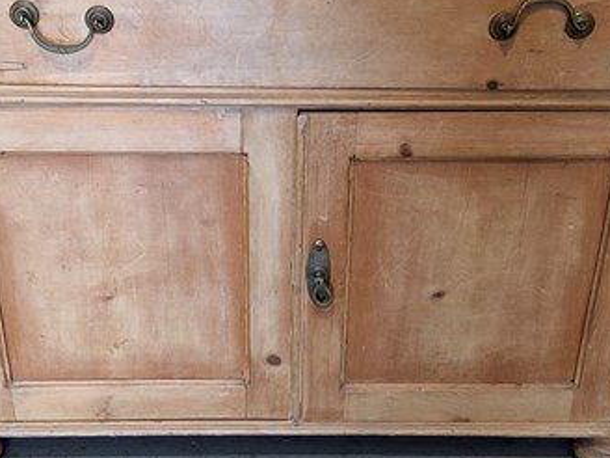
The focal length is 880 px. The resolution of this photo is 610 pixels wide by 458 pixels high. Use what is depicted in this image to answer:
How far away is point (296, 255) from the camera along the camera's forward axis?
3.69 ft

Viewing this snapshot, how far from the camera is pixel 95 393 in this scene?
1.22 meters

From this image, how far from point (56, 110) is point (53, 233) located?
173 millimetres

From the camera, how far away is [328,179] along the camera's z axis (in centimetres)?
107

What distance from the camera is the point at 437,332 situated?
1.20 metres

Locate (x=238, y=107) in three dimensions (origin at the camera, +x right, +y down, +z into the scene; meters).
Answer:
(-0.08, -0.14, 1.01)

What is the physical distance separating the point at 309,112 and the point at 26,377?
1.79 feet

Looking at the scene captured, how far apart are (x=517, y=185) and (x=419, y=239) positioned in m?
0.14

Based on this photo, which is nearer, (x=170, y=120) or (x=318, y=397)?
(x=170, y=120)

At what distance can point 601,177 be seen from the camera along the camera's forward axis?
3.57 feet

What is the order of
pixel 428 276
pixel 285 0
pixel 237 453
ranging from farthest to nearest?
pixel 237 453
pixel 428 276
pixel 285 0

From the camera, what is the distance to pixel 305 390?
1230 mm

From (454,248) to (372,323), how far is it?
0.15 meters

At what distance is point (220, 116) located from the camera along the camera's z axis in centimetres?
102

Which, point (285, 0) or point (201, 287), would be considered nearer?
point (285, 0)

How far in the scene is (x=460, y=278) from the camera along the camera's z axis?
45.6 inches

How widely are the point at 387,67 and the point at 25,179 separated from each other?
0.46 m

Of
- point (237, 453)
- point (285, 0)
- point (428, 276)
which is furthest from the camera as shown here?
point (237, 453)

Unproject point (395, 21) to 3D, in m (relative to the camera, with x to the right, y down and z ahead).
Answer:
(0.10, -0.23, 0.97)

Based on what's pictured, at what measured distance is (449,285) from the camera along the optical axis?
116 centimetres

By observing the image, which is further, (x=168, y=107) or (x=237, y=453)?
(x=237, y=453)

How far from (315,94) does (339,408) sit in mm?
473

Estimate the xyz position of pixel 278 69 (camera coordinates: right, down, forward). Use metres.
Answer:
(-0.03, -0.18, 0.99)
